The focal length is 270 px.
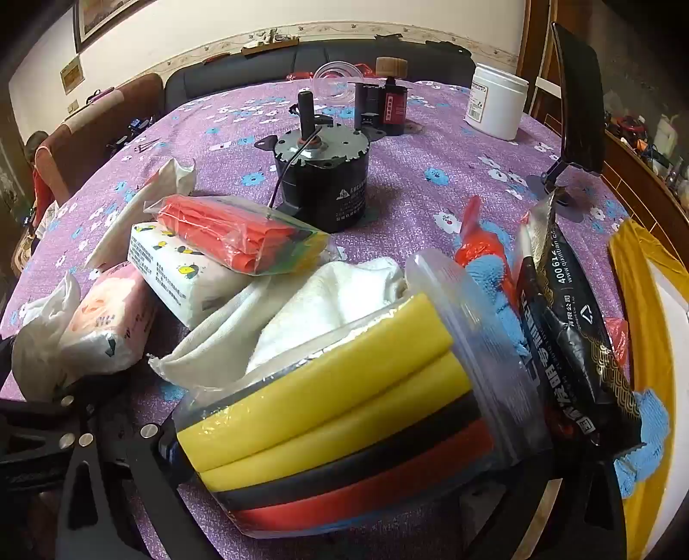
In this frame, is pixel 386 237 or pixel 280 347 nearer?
pixel 280 347

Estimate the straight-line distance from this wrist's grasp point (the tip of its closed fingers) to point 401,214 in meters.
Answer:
0.109

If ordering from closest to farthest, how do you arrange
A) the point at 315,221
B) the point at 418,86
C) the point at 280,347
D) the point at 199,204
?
the point at 280,347 < the point at 199,204 < the point at 315,221 < the point at 418,86

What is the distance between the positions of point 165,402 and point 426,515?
13.1cm

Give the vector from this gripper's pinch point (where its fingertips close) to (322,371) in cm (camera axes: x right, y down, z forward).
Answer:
(-0.5, -2.0, -7.1)

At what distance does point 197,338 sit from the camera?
0.088 meters

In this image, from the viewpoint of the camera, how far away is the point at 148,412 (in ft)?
0.326

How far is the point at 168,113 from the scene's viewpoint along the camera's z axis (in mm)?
1027

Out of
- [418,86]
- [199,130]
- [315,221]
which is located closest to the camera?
[315,221]

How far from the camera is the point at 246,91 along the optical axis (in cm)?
44.4

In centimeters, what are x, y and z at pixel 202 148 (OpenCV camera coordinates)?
(-17.1, -18.4, 25.8)

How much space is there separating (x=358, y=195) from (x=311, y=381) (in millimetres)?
129

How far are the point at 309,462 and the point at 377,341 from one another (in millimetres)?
35

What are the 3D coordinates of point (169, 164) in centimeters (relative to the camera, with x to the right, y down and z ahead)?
(-13.2, -10.2, 15.3)

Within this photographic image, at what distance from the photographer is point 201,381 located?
82 mm

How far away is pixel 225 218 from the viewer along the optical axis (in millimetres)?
99

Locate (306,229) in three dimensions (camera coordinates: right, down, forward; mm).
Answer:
(-14, -29, 111)

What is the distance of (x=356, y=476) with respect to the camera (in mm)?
55

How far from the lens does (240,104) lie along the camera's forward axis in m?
0.377

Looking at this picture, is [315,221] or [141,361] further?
[315,221]

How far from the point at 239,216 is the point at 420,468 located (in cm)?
10.8

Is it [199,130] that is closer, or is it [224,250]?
[224,250]

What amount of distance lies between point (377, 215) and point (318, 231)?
7.2cm

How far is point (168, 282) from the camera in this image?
0.092m

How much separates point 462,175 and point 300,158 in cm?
16.0

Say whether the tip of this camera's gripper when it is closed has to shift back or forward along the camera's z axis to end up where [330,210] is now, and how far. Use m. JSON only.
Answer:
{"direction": "forward", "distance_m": 0.024}

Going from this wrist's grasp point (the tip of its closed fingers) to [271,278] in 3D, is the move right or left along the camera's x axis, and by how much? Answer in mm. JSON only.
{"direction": "left", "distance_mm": 29}
